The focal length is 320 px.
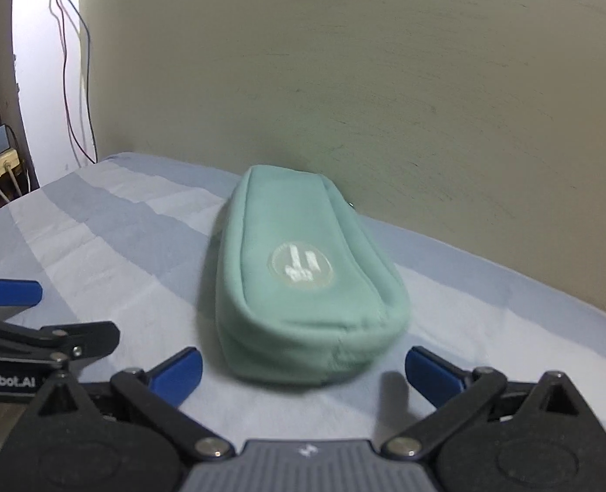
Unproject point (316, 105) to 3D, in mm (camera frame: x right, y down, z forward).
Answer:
(11, -112, 244)

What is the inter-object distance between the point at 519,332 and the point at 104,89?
540mm

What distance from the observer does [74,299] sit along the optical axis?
144 mm

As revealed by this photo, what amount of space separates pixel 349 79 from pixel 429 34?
0.230ft

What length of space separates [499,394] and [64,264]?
23.5 centimetres

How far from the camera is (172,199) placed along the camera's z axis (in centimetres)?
25.2

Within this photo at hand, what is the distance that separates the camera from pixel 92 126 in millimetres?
432

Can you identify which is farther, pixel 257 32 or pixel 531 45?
pixel 257 32

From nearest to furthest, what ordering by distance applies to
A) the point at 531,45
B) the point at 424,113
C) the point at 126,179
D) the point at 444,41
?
the point at 531,45 < the point at 444,41 < the point at 424,113 < the point at 126,179

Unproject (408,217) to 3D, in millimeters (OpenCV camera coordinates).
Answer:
(83, -24, 249)

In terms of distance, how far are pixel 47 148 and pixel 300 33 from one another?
21.70 inches

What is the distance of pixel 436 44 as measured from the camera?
0.173 meters

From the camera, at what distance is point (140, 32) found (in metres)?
0.291

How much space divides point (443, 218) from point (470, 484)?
0.218m

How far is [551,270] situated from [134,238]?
0.302 metres

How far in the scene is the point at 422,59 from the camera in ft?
0.605

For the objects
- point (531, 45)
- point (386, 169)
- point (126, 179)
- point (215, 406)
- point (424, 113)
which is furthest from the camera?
point (126, 179)

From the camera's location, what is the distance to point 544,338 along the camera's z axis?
0.453 feet

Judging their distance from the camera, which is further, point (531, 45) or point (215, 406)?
point (531, 45)

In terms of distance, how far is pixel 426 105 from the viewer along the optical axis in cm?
19.9

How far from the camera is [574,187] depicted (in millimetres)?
162

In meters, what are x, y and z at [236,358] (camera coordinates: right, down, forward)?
(-0.024, 0.040, 0.112)

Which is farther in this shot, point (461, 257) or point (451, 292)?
point (461, 257)
